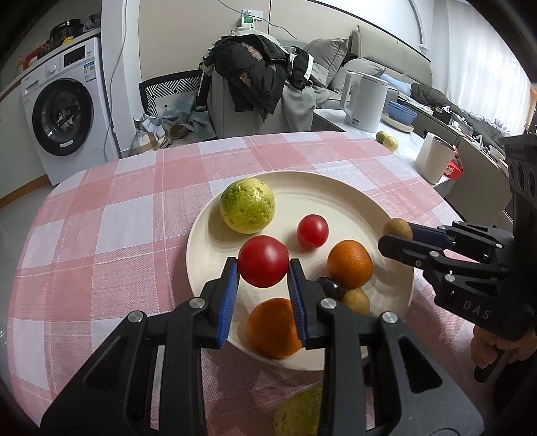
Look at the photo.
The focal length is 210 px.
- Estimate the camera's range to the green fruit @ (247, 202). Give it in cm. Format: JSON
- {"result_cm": 16.3}
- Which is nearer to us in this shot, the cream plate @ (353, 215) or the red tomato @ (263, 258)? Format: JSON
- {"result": "red tomato"}
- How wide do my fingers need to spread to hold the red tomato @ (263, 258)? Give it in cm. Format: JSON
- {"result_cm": 3.0}
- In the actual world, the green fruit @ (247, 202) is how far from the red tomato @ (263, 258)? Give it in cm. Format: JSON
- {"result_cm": 6.3}
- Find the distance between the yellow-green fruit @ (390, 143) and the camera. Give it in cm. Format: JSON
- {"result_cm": 54.8}
